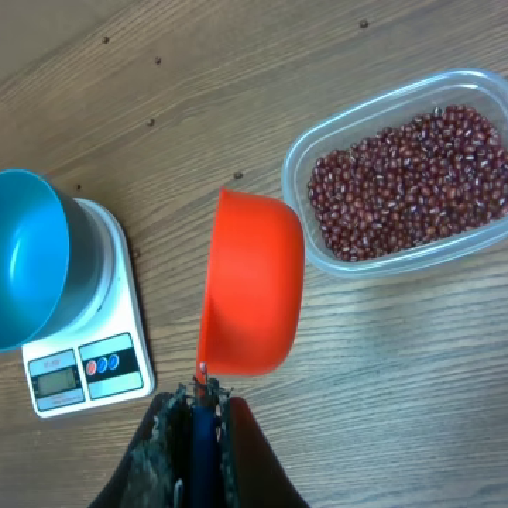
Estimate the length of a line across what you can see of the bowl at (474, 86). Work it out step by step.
Real size ≈ 12.0 cm
Edges: (384, 95), (448, 260)
Size in the image = √((448 − 384)² + (260 − 95)²) = 177 px
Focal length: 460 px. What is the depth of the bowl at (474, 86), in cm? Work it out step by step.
Distance from the camera = focal length × real size / size in the image = 460 × 12.0 / 177 = 31.2 cm
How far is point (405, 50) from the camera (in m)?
0.382
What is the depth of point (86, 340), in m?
0.461
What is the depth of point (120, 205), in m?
0.494
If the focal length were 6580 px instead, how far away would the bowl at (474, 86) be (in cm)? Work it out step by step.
Distance from the camera = focal length × real size / size in the image = 6580 × 12.0 / 177 = 446.1 cm
